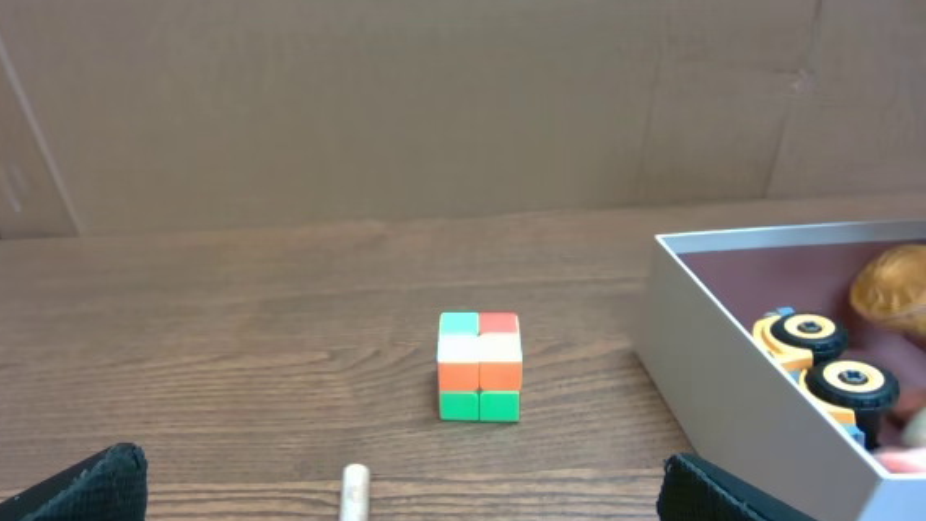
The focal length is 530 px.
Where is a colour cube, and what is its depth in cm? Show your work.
Position in the image: (479, 337)
Opposite edges: (480, 313), (480, 420)
Apparent size = 420 - 313 = 107 px
True size: about 6.7 cm
Depth = focal length * true size / apparent size = 530 * 6.7 / 107 = 33.2 cm
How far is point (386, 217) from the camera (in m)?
0.607
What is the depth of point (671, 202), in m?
0.593
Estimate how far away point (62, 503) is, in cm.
7.2
